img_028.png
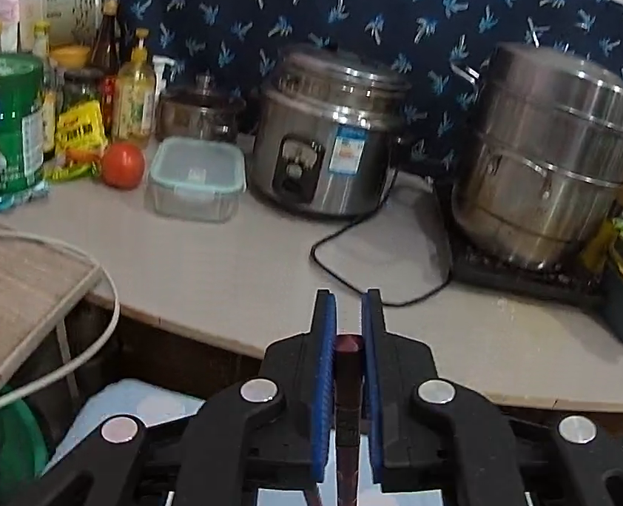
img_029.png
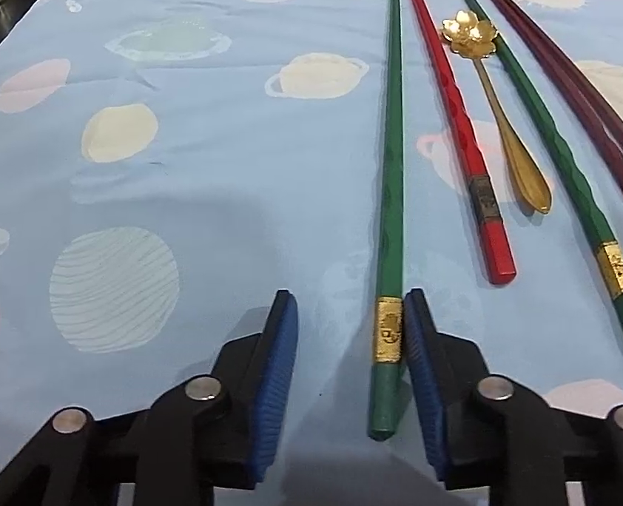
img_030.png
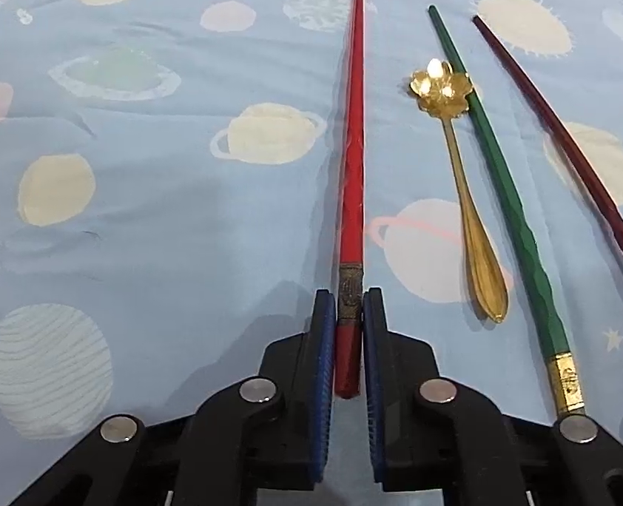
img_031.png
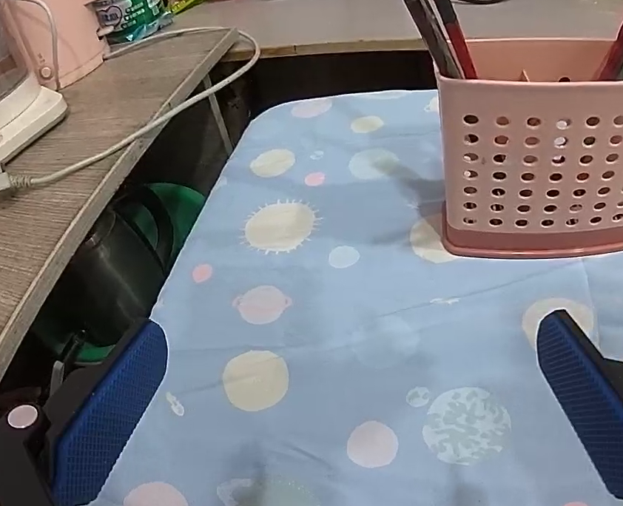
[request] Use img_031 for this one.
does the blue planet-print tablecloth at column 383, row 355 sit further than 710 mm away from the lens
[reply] No.
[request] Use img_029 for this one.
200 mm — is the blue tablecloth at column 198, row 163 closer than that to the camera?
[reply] Yes.
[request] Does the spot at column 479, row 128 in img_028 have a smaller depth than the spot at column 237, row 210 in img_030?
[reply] No.
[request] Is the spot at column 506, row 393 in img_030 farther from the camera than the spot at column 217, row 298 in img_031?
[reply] No.
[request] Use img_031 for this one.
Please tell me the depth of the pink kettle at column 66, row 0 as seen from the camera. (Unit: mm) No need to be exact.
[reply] Around 493 mm.
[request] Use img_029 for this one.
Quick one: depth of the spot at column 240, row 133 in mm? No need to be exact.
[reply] Around 171 mm.
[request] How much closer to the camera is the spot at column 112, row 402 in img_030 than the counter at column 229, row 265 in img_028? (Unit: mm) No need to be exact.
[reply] 477 mm.
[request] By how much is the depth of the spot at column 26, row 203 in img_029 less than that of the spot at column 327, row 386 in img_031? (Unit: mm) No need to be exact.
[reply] 128 mm.
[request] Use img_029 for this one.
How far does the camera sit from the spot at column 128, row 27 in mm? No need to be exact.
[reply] Around 218 mm.
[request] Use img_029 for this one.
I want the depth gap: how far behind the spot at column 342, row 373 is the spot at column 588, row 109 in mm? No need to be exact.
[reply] Around 43 mm.
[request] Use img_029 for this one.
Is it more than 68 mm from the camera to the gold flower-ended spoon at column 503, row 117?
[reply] Yes.
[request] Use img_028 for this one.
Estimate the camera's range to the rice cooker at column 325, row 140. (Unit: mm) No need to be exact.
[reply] Around 670 mm.
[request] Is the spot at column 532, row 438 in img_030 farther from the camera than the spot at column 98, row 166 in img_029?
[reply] No.
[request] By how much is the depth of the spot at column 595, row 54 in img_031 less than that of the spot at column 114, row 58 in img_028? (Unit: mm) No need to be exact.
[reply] 552 mm.
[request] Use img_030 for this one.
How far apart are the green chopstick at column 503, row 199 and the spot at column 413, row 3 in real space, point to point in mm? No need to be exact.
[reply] Around 139 mm.
